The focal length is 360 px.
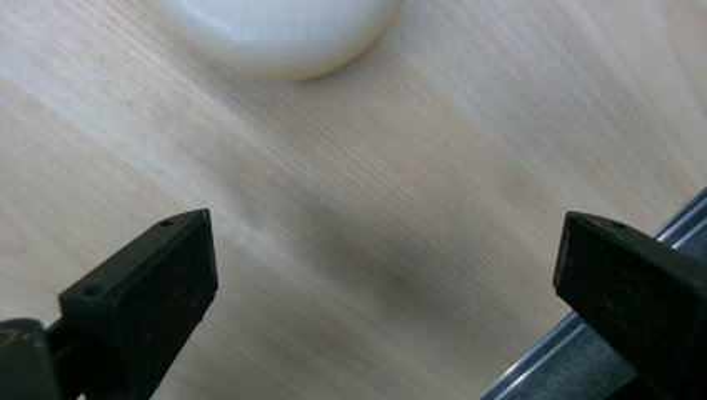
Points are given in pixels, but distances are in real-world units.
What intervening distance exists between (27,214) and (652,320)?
0.573 feet

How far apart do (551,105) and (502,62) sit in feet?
0.07

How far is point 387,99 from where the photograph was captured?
0.375 ft

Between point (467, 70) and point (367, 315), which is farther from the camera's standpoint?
point (367, 315)

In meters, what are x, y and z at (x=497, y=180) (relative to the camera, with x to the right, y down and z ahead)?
(0.049, -0.006, 0.123)

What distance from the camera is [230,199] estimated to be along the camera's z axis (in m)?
0.12

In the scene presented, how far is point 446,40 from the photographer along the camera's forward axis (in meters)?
0.11

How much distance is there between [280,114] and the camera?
0.12 meters

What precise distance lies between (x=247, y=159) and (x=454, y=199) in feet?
0.23

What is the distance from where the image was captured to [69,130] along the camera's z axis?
11.4 cm

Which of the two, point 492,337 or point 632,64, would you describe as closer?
point 632,64

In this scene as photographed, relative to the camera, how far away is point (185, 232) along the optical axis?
7.7 cm

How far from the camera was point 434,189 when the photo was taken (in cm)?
12.3

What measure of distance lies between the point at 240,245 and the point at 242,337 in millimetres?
38

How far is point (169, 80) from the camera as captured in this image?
4.36 inches

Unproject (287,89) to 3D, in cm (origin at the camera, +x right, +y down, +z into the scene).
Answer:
(-2.0, -3.4, 11.3)
